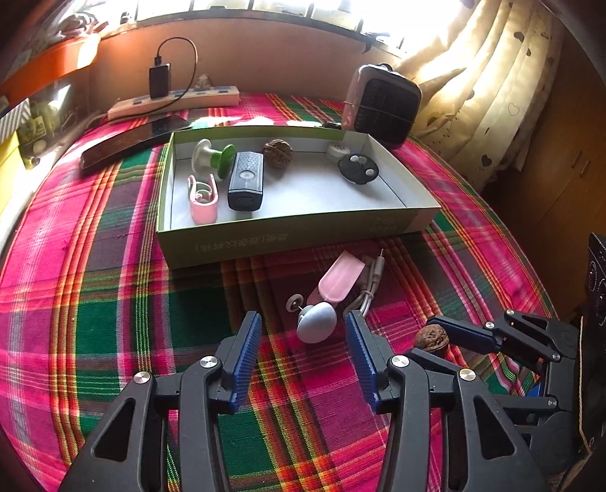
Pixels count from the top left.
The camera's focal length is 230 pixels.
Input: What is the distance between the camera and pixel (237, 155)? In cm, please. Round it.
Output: 20 cm
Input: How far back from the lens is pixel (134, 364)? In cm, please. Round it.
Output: 10 cm
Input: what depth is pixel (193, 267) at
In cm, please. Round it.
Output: 14 cm
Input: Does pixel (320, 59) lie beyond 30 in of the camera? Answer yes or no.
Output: no
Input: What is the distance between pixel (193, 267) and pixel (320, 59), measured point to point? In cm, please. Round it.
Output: 59 cm
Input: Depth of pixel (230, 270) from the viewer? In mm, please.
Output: 150 mm
